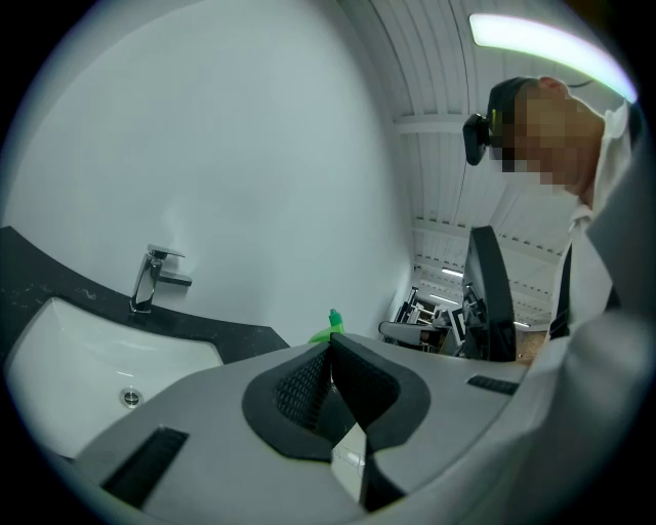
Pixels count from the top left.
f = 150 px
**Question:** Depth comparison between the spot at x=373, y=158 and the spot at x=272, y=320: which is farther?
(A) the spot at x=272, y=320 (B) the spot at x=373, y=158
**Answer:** B

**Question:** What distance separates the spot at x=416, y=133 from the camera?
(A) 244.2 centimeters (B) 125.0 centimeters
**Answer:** B

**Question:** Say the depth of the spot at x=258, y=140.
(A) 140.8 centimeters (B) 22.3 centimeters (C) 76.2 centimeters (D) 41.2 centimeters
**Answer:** D

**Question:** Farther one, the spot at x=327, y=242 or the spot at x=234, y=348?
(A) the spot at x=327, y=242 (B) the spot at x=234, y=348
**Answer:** A

